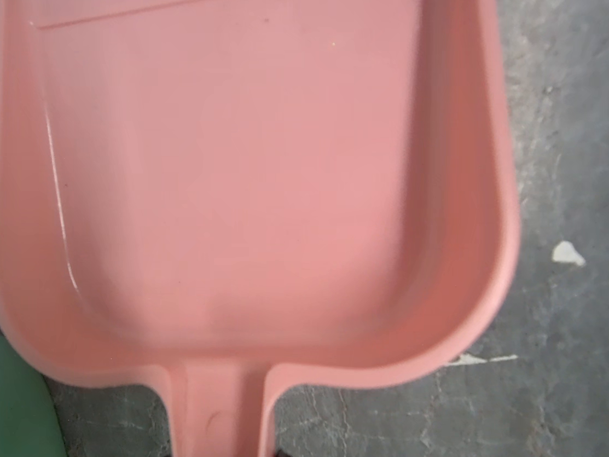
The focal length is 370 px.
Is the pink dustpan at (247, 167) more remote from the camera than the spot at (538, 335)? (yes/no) No.
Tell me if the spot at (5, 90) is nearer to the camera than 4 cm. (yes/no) No.
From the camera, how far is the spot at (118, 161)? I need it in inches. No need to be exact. Estimated at 4 in.
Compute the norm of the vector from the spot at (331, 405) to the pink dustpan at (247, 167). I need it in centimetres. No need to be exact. Straight line: 10 cm.
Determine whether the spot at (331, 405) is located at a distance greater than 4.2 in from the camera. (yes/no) Yes.
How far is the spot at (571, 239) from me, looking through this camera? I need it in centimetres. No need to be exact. The camera is 14 cm from the spot at (571, 239).
